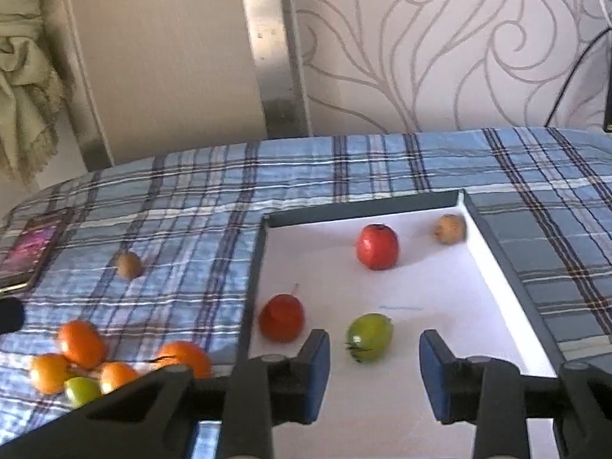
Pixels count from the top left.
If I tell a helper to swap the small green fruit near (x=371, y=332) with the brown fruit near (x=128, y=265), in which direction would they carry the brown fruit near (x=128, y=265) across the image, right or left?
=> Right
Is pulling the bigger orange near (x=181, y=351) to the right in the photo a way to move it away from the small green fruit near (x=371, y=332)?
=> No
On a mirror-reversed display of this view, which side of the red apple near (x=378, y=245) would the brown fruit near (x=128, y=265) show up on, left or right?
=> Right
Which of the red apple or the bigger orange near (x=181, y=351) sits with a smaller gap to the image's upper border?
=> The red apple
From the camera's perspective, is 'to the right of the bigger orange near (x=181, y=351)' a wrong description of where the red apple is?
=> No
